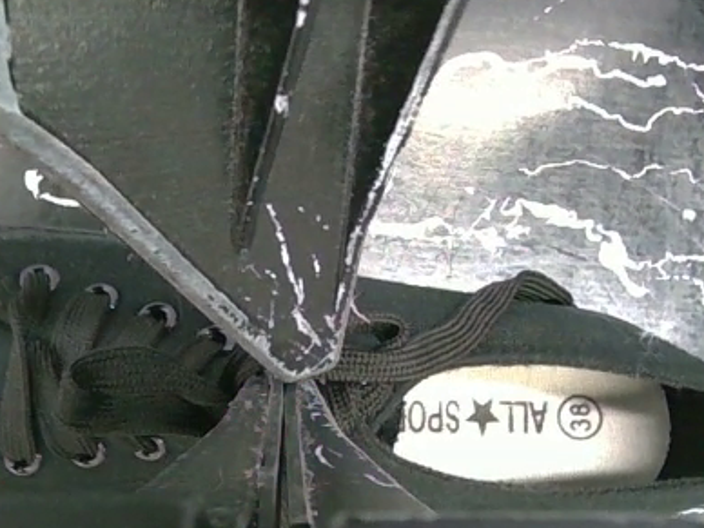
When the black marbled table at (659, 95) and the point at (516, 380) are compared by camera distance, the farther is the black marbled table at (659, 95).
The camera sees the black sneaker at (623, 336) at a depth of 7.0 inches.
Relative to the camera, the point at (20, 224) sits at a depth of 8.7 inches.
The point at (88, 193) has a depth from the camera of 3.1 inches.
